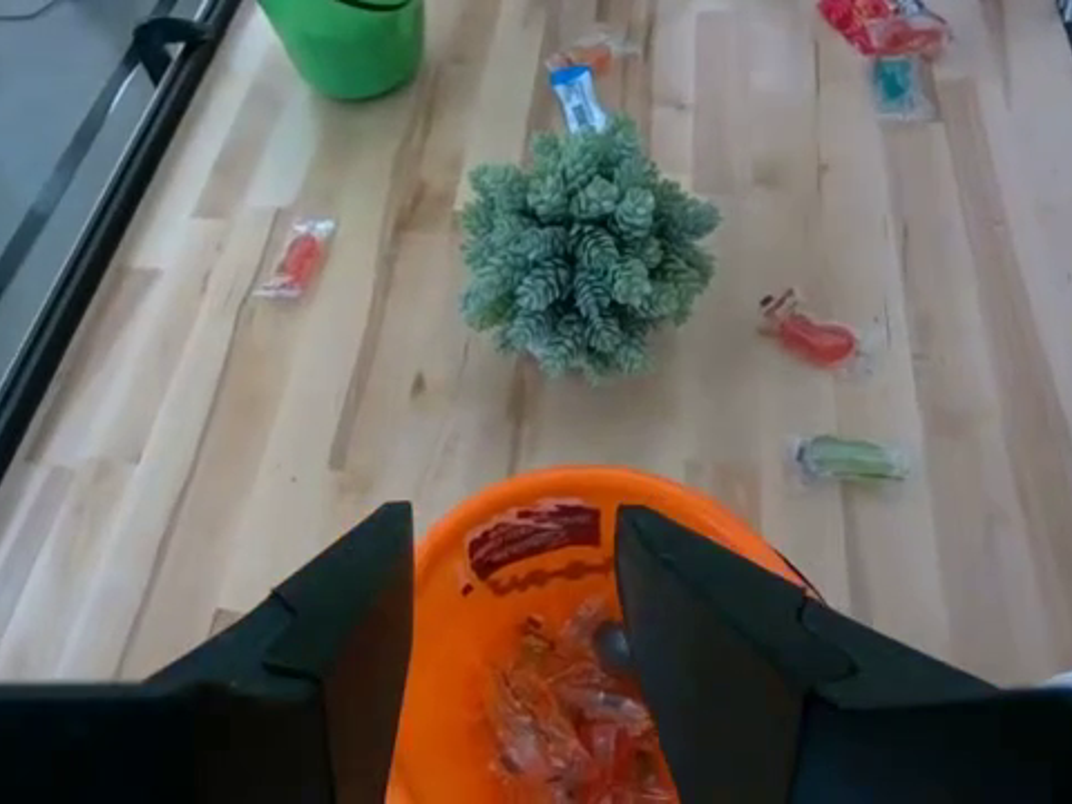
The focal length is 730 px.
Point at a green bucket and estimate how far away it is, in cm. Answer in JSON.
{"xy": [351, 41], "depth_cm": 56.0}
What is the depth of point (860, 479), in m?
0.411
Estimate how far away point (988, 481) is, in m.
0.399
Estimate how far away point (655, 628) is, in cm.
9.0
